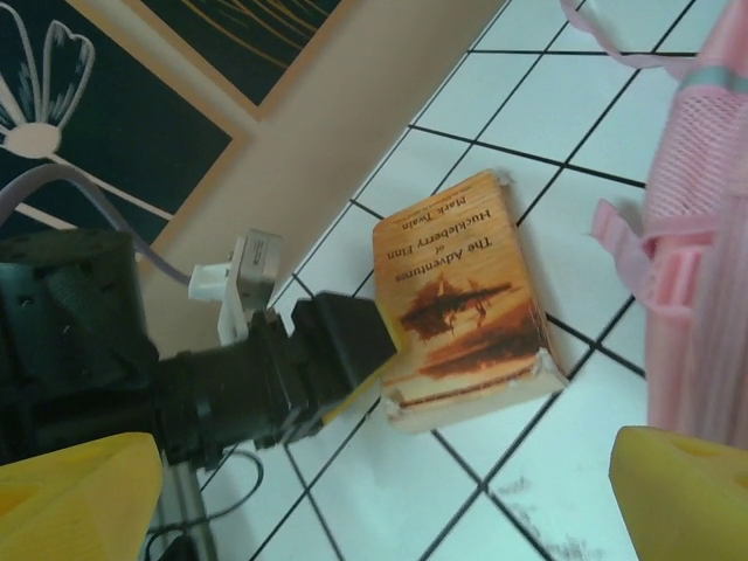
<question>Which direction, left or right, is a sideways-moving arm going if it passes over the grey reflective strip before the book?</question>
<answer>left</answer>
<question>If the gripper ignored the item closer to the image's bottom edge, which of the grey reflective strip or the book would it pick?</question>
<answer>the grey reflective strip</answer>
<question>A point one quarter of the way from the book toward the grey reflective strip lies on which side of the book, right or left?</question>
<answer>right</answer>
